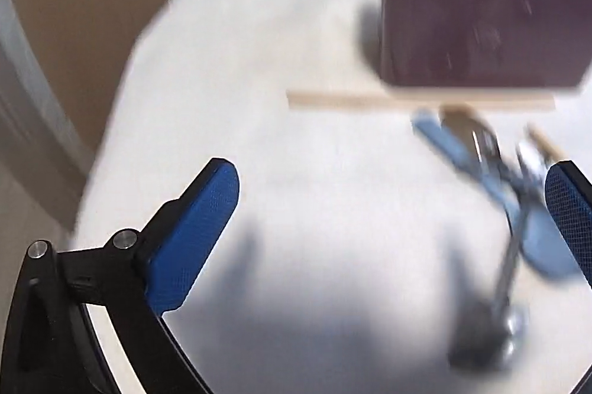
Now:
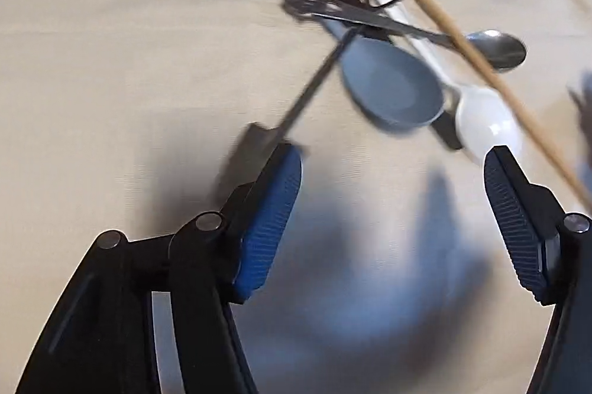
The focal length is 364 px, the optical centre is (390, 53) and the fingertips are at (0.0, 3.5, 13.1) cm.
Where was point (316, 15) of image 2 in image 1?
[490, 192]
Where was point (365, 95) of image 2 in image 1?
[536, 256]
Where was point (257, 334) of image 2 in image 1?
out of view
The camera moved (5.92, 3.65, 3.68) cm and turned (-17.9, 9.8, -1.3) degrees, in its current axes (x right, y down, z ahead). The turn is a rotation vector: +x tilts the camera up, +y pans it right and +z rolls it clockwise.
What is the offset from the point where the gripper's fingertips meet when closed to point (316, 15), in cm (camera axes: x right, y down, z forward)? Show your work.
In image 1: (490, 192)
Lens distortion: significant, but it mostly cancels in the depth
With the camera's turn undone = (490, 192) rotated by (17.9, -9.8, 1.3) degrees = (419, 71)
Disparity in x = 419 - 316 = 103 px
Pixels from centre = 419 - 390 = 29 px
Depth = (focal length * move right - pixels from centre * move ahead) / disparity = (364 * 5.92 - 29 * 3.68) / 103 = (2154.88 - 106.72) / 103 = 2048.16 / 103 = 19.9 cm
Right of the camera = (x - centre x) * depth / focal length = (316 - 390) * 19.9 / 364 = -4.0 cm
Down from the camera = (y - centre y) * depth / focal length = (15 - 53) * 19.9 / 364 = -2.1 cm
From the fingertips = (right, down, depth) - fingertips = (-4.0, -2.1, 19.9) - (0.0, 3.5, 13.1) = (-4.0, -5.6, 6.8) cm
Between the fingers? no
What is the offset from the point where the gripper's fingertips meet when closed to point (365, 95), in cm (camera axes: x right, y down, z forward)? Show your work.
In image 1: (536, 256)
Lens distortion: too large to triangulate
Estimated depth ~ 16.5 cm
Right of the camera = (x - centre x) * depth / focal length = (365 - 390) * 16.5 / 364 = -1.1 cm
Down from the camera = (y - centre y) * depth / focal length = (95 - 53) * 16.5 / 364 = 1.9 cm
From the fingertips = (right, down, depth) - fingertips = (-1.1, 1.9, 16.5) - (0.0, 3.5, 13.1) = (-1.1, -1.6, 3.4) cm
Between the fingers? no
